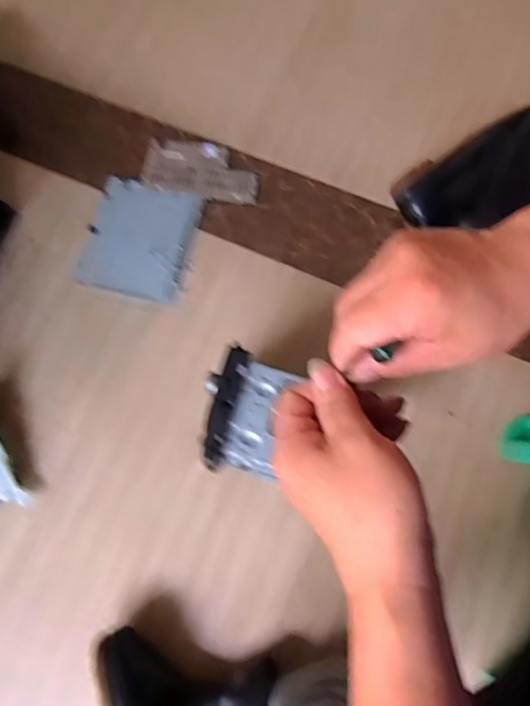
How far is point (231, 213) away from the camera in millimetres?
834

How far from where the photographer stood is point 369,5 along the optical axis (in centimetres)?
166.6

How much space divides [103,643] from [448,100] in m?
1.926

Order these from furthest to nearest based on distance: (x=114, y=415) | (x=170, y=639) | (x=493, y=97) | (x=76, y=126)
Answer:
(x=493, y=97) > (x=76, y=126) > (x=114, y=415) > (x=170, y=639)

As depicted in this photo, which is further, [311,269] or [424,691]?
[311,269]

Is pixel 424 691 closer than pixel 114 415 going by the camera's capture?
Yes

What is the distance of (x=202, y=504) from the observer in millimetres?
780

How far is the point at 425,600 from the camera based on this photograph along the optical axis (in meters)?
0.264

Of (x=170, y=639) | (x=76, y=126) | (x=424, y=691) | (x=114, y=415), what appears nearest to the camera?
(x=424, y=691)

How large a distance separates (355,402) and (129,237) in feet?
2.047

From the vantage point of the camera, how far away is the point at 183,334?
2.686 ft

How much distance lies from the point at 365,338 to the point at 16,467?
2.053ft

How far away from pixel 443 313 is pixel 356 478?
0.091m

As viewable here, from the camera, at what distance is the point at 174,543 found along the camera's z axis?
75.6 cm

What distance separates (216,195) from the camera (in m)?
0.837

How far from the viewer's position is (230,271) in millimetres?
816

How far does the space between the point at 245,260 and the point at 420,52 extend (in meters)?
1.352

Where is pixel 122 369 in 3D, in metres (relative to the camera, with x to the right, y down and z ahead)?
(-0.207, 0.023, 0.819)

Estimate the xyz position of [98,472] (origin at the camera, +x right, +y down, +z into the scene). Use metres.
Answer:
(-0.227, 0.161, 0.784)

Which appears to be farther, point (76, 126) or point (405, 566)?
point (76, 126)

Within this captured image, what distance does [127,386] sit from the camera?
817 millimetres

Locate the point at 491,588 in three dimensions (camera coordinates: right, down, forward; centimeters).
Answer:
(28.5, 29.3, 71.6)

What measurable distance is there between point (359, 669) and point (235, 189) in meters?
0.702
